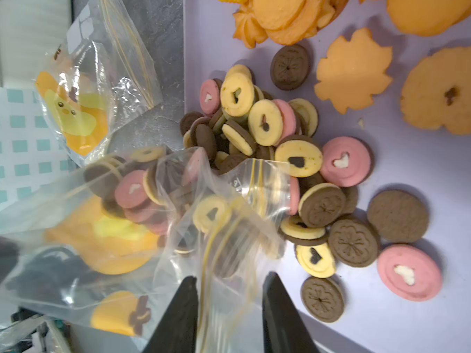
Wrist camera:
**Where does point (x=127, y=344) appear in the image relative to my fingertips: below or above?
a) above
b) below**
b

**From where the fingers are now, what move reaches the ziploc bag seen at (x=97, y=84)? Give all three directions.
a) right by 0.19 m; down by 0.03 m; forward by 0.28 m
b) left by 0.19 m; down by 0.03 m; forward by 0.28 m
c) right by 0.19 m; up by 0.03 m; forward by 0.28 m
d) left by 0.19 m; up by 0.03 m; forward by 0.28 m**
d

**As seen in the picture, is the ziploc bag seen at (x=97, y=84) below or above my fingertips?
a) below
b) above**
b

